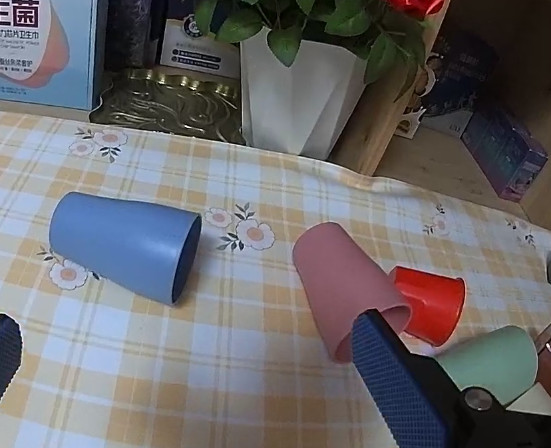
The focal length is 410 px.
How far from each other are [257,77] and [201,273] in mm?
231

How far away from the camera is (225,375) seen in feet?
0.931

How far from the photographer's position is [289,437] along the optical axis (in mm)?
265

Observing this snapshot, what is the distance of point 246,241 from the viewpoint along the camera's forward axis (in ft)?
1.262

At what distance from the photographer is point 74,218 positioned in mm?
272

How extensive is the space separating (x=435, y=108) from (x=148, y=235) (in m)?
0.685

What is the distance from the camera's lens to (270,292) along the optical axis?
1.155 feet

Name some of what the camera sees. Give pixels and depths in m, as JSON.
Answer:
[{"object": "pink cup", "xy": [342, 283], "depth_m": 0.309}, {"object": "printed box", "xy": [13, 26], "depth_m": 0.394}, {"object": "red cup", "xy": [430, 303], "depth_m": 0.332}, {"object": "blue cup", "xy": [124, 244], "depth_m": 0.268}, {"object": "checked tablecloth", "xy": [160, 419], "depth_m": 0.244}, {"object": "green cup", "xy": [488, 361], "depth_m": 0.292}]

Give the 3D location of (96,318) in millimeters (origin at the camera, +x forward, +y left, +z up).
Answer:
(278, 130, -72)

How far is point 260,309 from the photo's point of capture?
336mm

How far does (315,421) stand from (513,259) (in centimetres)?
40.8

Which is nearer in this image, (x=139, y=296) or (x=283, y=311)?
(x=139, y=296)

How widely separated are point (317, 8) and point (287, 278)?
240 millimetres

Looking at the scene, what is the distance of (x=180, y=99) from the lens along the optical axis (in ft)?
1.915

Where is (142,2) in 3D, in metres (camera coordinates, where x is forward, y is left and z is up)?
(0.520, 0.184, 0.328)

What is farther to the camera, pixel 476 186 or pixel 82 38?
pixel 476 186

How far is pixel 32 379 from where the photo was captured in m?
0.227

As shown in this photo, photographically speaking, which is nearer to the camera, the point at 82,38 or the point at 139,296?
the point at 139,296
